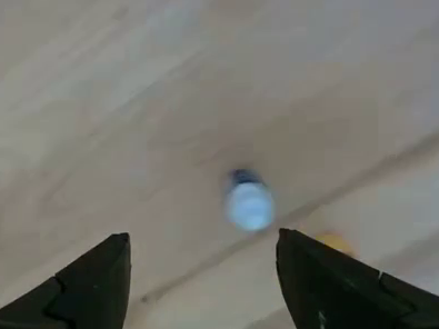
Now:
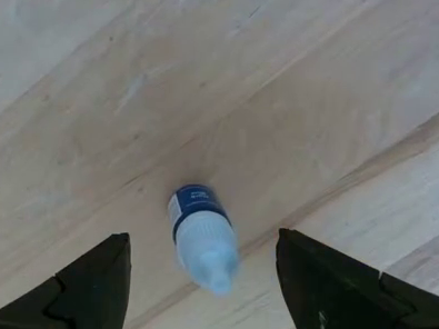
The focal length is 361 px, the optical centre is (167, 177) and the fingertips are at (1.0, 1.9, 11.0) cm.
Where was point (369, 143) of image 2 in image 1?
[383, 150]
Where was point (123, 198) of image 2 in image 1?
[193, 175]
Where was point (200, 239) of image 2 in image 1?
[243, 211]
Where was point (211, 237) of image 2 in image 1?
[252, 210]
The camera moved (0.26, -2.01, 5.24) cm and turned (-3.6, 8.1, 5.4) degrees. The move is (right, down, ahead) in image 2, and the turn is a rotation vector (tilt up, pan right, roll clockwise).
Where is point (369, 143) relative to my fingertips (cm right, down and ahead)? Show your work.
Same point in image 1: (383, 150)
Lens distortion: small
With the camera's turn undone = (383, 150) rotated by (3.6, -8.1, -5.4) degrees = (316, 113)
Disparity in x = 316 - 369 = -53 px
Pixels from centre = 316 - 167 = 149 px
Depth = (focal length * move right - pixels from centre * move ahead) / disparity = (361 * 0.26 - 149 * 5.24) / (-53) = (93.86 - 780.76) / (-53) = -686.9 / (-53) = 13.0 cm
Right of the camera = (x - centre x) * depth / focal length = (369 - 167) * 13.0 / 361 = 7.3 cm
Down from the camera = (y - centre y) * depth / focal length = (143 - 177) * 13.0 / 361 = -1.2 cm
Offset = (right, down, depth) - fingertips = (7.3, -1.2, 13.0) - (1.0, 1.9, 11.0) = (6.3, -3.1, 2.0) cm
Between the fingers? no
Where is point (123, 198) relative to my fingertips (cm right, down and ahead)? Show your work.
Same point in image 1: (193, 175)
Lens distortion: small
With the camera's turn undone = (193, 175) rotated by (3.6, -8.1, -5.4) degrees = (141, 152)
Disparity in y = 152 - 198 = -46 px
Pixels from centre = 152 - 177 = -25 px
Depth = (focal length * move down - pixels from centre * move ahead) / disparity = (361 * (-2.01) - (-25) * 5.24) / (-46) = (-725.61 - (-131)) / (-46) = -594.61 / (-46) = 12.9 cm
Right of the camera = (x - centre x) * depth / focal length = (123 - 167) * 12.9 / 361 = -1.6 cm
Down from the camera = (y - centre y) * depth / focal length = (198 - 177) * 12.9 / 361 = 0.8 cm
Offset = (right, down, depth) - fingertips = (-1.6, 0.8, 12.9) - (1.0, 1.9, 11.0) = (-2.6, -1.1, 1.9) cm
Between the fingers? no
